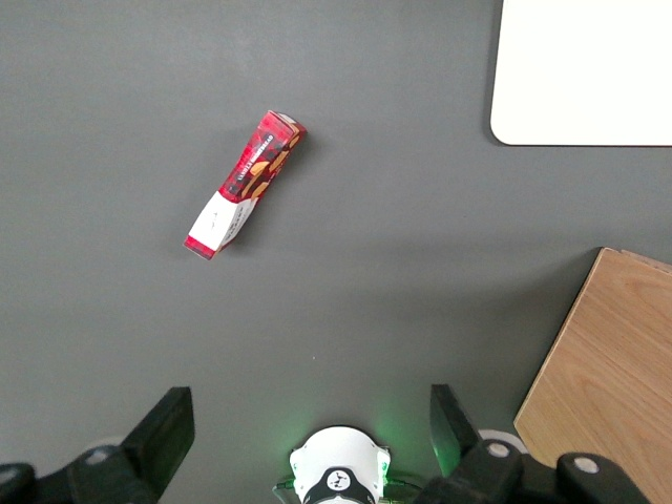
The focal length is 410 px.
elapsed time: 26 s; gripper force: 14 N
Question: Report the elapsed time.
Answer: 26 s

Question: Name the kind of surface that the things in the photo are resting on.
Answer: A plain, smooth grey surface

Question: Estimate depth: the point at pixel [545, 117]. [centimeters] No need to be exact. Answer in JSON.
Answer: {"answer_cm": 57}

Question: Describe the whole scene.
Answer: A slim red and white package with pictures of brown, rounded pieces lies at an angle on a plain grey surface. A white, flat-looking object with a rounded corner is at the upper right, and a wood-grained object is at the lower right. Black gripper parts and a white device with a green glow show along the bottom edge.

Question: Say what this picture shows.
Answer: A robot gripper's view of a grey surface with a small red and white package, a white object in one corner and a wood-grained object at the side.

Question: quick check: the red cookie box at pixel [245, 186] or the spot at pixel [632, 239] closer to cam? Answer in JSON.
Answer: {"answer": "red cookie box at pixel [245, 186]"}

